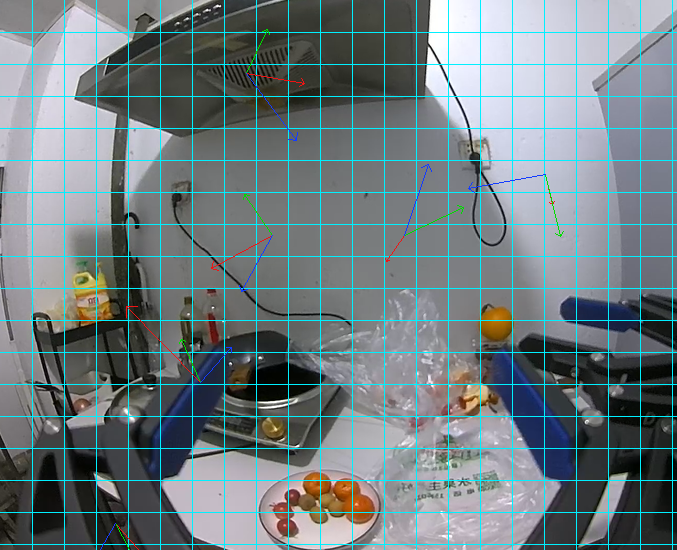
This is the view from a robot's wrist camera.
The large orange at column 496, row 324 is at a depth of 74.0 cm.
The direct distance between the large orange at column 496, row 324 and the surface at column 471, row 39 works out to 91.1 cm.
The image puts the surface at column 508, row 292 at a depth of 85.0 cm.
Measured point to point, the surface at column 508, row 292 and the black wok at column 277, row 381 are 68.5 cm apart.
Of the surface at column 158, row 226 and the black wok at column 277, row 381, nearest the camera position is the black wok at column 277, row 381.
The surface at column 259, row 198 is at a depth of 99.1 cm.
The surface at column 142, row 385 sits 70.4 cm from the camera.
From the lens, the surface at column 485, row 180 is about 83.1 cm away.
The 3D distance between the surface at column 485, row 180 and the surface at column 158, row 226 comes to 116.8 cm.
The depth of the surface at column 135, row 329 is 107.7 cm.
